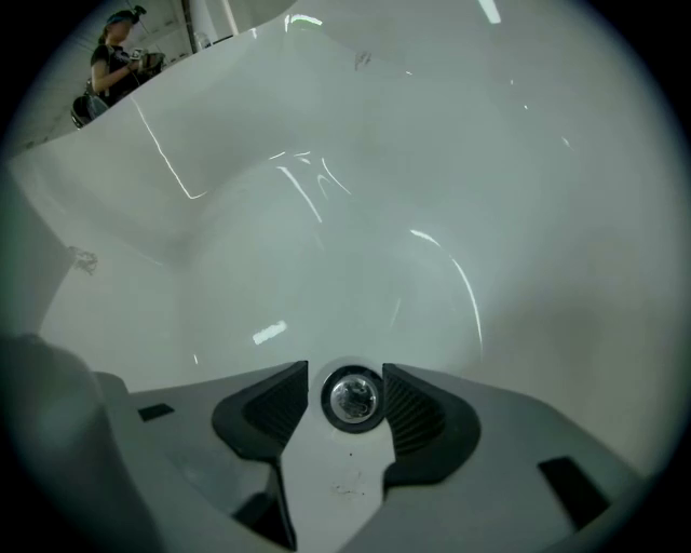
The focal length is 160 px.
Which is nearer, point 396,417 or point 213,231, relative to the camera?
point 396,417

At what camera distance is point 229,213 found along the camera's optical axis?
1.065ft

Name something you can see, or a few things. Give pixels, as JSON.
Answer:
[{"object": "person", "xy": [113, 55]}, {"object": "bathtub", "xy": [356, 206]}, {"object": "round chrome drain stopper", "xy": [353, 399]}]

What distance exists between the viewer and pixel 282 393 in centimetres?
6.7

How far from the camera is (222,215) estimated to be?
1.069 ft

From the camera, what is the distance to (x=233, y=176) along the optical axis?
39.4 centimetres

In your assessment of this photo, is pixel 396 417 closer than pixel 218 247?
Yes

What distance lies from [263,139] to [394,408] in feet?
2.09

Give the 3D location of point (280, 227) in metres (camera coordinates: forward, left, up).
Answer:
(0.287, 0.123, 0.103)

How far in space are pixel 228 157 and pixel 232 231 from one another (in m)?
0.32

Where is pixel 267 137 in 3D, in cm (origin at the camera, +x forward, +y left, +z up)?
(36.4, 23.2, 42.8)

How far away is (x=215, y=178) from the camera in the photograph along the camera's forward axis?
1.239 ft

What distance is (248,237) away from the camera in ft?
0.94

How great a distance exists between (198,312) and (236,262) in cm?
12.0

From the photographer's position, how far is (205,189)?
36.7 cm

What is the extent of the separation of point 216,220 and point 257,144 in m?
0.28

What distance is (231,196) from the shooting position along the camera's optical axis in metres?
0.35
